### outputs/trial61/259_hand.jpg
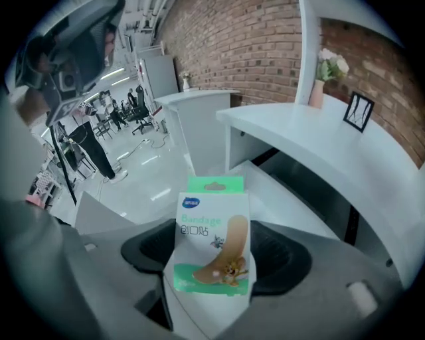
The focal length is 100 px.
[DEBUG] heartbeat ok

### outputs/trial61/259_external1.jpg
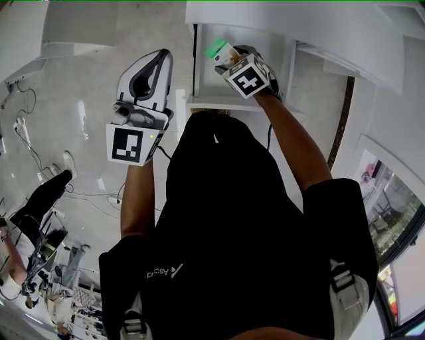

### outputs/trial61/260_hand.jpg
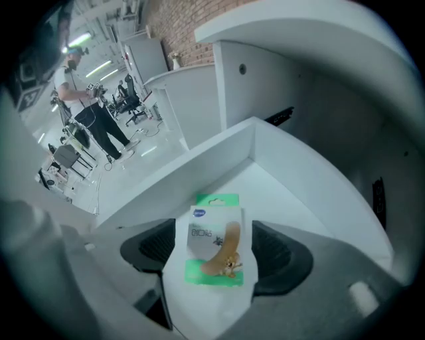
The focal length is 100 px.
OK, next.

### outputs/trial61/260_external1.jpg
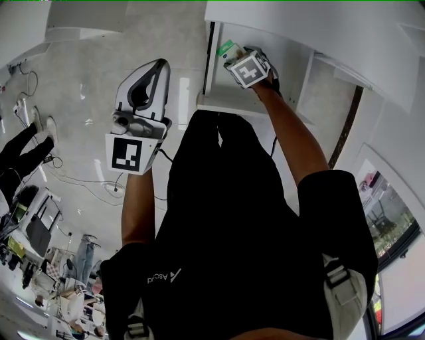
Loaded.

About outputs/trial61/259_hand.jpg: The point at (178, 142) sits 1556 millimetres from the camera.
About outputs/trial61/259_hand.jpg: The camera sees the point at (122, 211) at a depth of 809 millimetres.
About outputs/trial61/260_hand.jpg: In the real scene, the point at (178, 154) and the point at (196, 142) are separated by 369 millimetres, point to point.
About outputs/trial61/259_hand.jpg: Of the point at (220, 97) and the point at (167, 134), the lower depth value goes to the point at (220, 97).
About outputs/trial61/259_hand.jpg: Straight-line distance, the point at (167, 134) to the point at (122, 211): 1613 millimetres.
